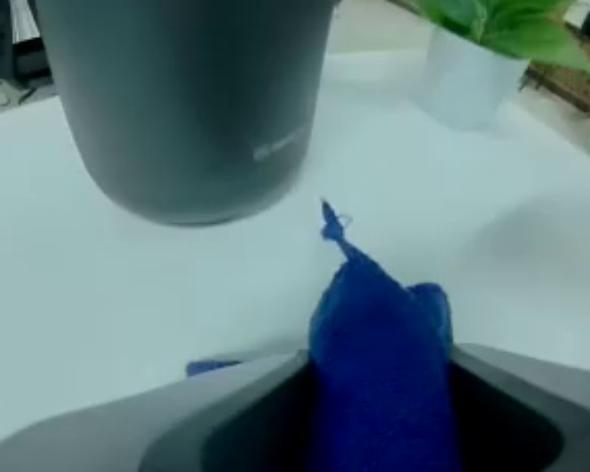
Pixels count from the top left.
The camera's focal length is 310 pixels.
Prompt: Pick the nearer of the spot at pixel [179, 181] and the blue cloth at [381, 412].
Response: the blue cloth at [381, 412]

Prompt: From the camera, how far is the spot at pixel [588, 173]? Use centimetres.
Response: approx. 22.7 cm

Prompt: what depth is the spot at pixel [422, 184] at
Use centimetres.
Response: approx. 20.1 cm

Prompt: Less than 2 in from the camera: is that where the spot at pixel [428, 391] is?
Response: no

